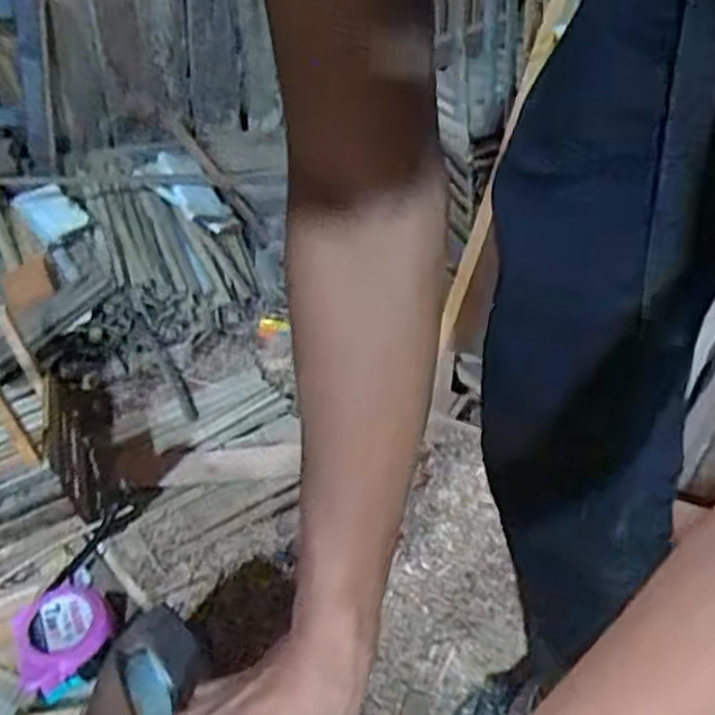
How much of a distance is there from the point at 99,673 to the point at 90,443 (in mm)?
637

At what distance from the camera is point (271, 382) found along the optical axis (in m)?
1.239

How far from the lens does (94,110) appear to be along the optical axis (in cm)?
160.3

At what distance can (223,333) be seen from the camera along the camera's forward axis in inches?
53.71

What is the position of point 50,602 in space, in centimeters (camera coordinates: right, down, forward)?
(-25.7, 20.4, 60.3)

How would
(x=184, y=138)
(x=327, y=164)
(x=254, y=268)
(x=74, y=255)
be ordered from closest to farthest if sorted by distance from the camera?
(x=327, y=164)
(x=74, y=255)
(x=254, y=268)
(x=184, y=138)

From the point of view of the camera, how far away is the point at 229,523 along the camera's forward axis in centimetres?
97.8

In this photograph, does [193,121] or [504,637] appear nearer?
[504,637]

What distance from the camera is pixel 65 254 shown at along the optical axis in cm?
135.4

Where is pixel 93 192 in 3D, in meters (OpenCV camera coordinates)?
(-0.566, -0.353, 1.550)

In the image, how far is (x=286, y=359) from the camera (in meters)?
1.310

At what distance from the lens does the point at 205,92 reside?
170.4 centimetres

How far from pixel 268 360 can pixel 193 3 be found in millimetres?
819

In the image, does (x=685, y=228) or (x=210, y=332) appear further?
(x=210, y=332)

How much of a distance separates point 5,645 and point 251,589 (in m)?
0.344

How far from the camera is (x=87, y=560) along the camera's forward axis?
65.9cm

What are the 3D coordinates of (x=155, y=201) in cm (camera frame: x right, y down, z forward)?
(-42.5, -32.7, 152.8)

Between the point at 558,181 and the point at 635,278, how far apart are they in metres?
0.079

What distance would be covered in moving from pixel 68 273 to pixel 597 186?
107.9 centimetres

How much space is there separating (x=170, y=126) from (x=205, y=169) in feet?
0.409

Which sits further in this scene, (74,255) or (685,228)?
(74,255)

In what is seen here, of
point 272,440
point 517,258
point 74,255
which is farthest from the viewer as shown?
point 74,255

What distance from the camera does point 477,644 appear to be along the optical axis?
2.833ft
